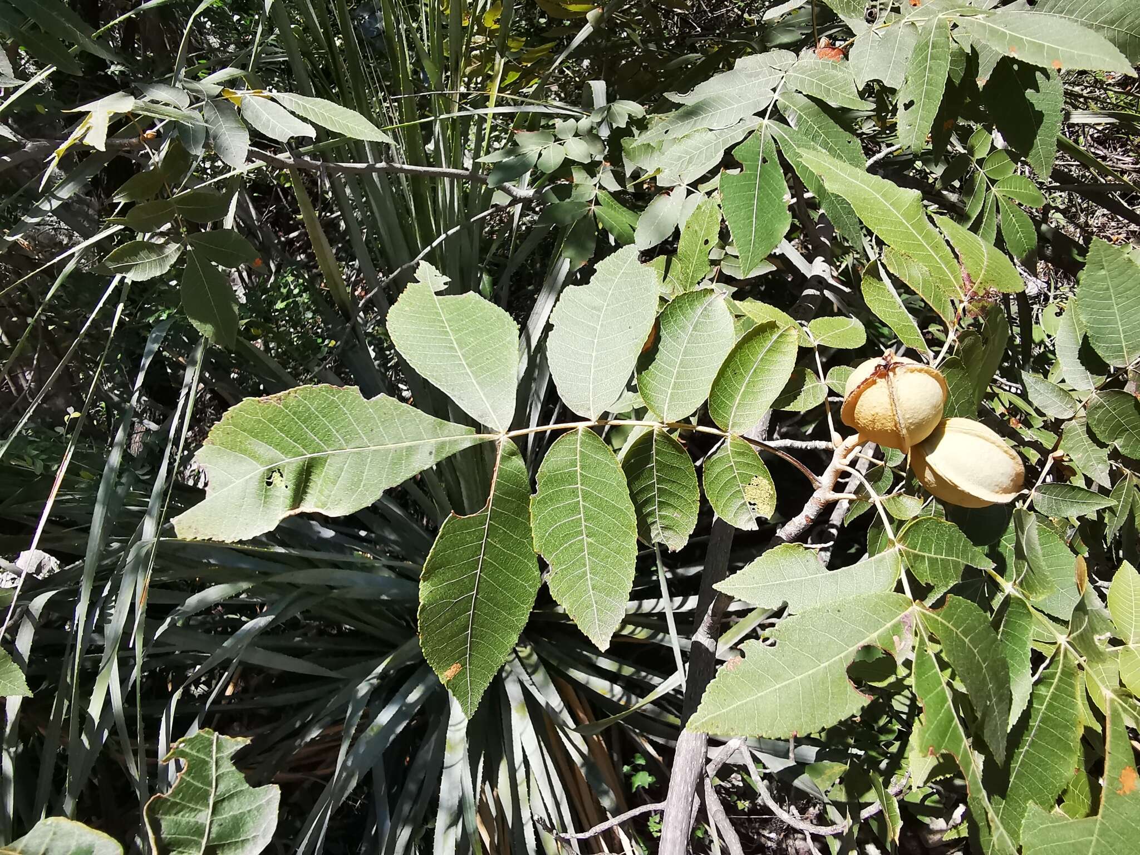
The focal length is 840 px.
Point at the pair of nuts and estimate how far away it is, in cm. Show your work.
Position in the image: (929, 436)
Edge pixels: (854, 372), (1011, 500)
Size in the image = sqrt((1011 - 854)**2 + (500 - 372)**2) = 203 px
True size ~ 6.7 cm
Distance = focal length * true size / size in the image = 840 * 6.7 / 203 = 27.7 cm
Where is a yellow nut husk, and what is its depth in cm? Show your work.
Position in the image: (967, 465)
Edge pixels: (912, 447), (1024, 482)
Size in the image = sqrt((1024 - 912)**2 + (482 - 447)**2) = 117 px
True size ~ 3.9 cm
Distance = focal length * true size / size in the image = 840 * 3.9 / 117 = 28.0 cm
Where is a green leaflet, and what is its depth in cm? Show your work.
Position in the image: (311, 458)
Edge pixels: (175, 517), (485, 436)
Size in the image = sqrt((485 - 175)**2 + (517 - 436)**2) = 320 px
True size ~ 9.9 cm
Distance = focal length * true size / size in the image = 840 * 9.9 / 320 = 26.0 cm
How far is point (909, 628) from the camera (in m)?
0.267
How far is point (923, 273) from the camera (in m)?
0.313
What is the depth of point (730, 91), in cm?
38.8
